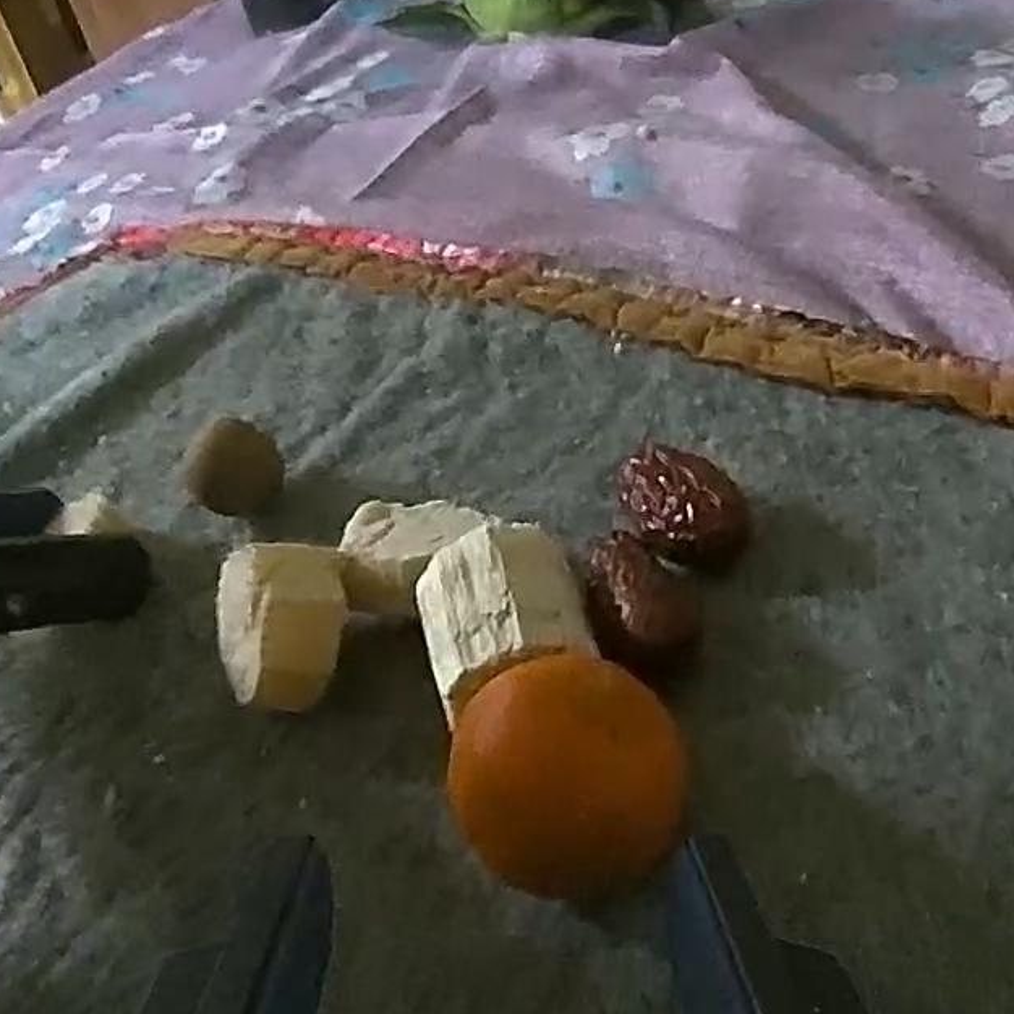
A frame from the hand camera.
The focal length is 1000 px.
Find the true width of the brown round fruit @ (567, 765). 1.3 in
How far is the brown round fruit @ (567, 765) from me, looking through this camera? 5.2 in
